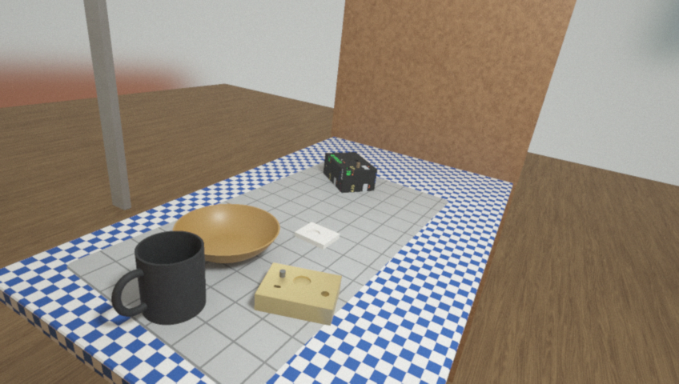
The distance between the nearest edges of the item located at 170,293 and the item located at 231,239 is 0.02 m.
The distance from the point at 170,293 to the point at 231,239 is 0.21 m.
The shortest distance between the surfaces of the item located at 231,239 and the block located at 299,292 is 0.03 m.
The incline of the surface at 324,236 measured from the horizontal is 1 degree.
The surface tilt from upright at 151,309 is 0 degrees.
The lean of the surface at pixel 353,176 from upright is 0 degrees.
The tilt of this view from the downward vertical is 66 degrees.
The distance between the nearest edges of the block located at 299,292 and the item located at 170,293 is 0.07 m.
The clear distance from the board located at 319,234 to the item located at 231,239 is 0.05 m.
